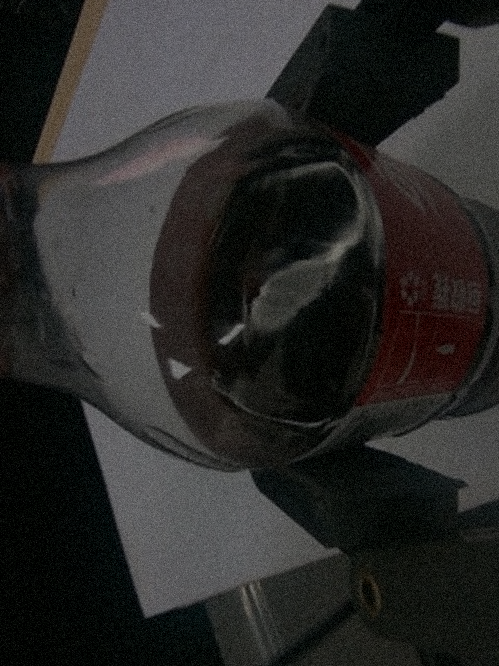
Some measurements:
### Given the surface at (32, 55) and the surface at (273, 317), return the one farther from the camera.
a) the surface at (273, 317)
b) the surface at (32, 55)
b) the surface at (32, 55)

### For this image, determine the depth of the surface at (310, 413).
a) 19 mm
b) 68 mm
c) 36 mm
b) 68 mm

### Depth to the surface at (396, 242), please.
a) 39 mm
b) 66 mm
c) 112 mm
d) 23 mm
b) 66 mm

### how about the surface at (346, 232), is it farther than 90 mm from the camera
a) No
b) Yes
a) No

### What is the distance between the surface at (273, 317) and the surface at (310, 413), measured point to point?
16 mm

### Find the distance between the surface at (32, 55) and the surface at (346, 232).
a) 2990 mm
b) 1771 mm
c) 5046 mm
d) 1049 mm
b) 1771 mm

